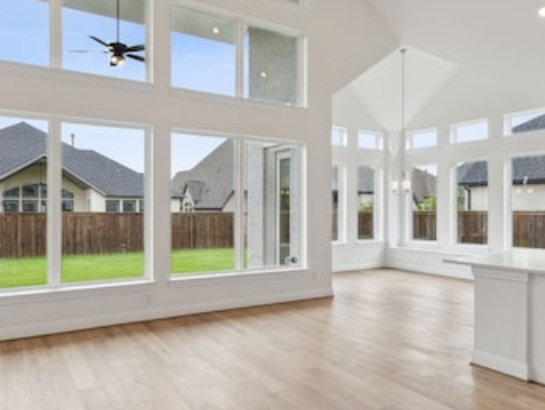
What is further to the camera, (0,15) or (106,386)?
(0,15)

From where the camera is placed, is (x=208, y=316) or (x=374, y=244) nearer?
(x=208, y=316)

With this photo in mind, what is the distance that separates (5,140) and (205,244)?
261 cm

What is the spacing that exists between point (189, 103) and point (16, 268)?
9.13 ft

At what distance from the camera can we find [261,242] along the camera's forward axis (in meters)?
6.91

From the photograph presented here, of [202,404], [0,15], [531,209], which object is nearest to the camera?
[202,404]

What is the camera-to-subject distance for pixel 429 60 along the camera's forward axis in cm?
887

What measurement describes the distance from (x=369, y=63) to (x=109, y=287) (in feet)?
17.3

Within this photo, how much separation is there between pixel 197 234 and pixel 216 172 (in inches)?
36.0

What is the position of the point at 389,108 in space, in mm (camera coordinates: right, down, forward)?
(2644, -2173, 10072)

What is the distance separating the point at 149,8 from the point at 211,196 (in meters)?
2.49

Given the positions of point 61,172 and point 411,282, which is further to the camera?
point 411,282

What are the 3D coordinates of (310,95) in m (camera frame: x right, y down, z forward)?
(0.61, -1.69, 6.97)

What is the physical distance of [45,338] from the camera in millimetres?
4888

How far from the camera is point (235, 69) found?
6.47 metres

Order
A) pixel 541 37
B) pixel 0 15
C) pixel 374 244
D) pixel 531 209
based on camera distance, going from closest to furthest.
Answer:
pixel 0 15, pixel 541 37, pixel 531 209, pixel 374 244

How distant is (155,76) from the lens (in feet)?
18.8

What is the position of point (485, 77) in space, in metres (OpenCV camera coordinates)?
(3.98, -2.37, 8.26)

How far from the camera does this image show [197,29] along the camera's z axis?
6267 millimetres

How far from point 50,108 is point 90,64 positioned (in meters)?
0.70

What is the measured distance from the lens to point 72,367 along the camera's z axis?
3986mm

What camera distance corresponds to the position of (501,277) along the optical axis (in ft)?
12.1

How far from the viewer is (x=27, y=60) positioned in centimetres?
507
